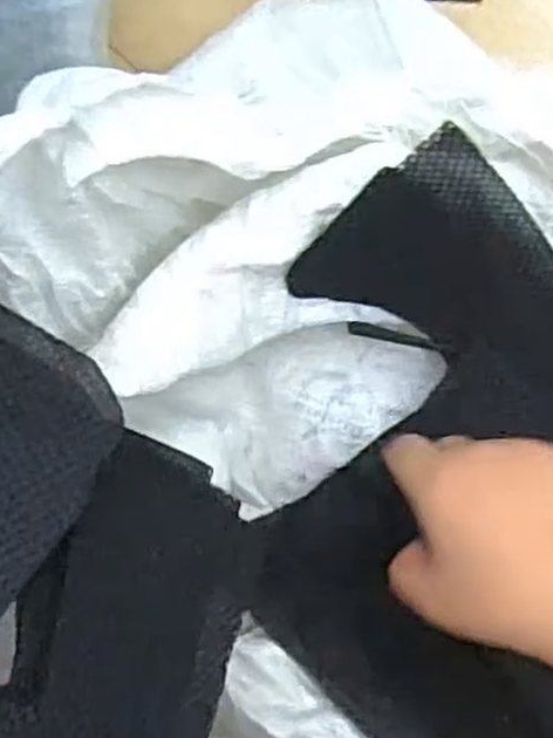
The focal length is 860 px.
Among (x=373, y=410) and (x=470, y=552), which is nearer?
(x=470, y=552)

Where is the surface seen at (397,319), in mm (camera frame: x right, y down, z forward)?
(65, -27, 459)

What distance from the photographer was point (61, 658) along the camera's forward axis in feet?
0.974

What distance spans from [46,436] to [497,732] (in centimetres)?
25.6

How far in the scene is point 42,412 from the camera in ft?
0.978

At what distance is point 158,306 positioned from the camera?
0.379m

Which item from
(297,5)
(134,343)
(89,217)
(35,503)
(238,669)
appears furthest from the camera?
(297,5)

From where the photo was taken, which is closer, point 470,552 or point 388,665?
point 470,552

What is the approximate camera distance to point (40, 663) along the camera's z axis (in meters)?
0.291

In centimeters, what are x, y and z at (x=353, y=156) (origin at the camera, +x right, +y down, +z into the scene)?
(3.6, -10.0, 39.8)

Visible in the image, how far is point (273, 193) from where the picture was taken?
39.3 centimetres

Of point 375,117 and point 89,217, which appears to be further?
point 375,117

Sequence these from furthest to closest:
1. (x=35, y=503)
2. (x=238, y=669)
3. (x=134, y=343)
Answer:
(x=238, y=669) > (x=134, y=343) > (x=35, y=503)

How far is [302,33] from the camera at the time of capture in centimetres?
48.2

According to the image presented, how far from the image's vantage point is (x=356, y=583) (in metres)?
0.440

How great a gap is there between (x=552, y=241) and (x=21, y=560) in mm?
265

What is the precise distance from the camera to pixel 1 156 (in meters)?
0.282

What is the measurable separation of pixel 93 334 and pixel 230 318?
0.063 metres

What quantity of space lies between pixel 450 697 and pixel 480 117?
0.887 feet

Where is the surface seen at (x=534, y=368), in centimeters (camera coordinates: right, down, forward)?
(13.1, -0.1, 43.6)

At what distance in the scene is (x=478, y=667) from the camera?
0.421 meters

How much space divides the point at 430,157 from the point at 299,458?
202mm

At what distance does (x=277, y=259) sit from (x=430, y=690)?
217 mm
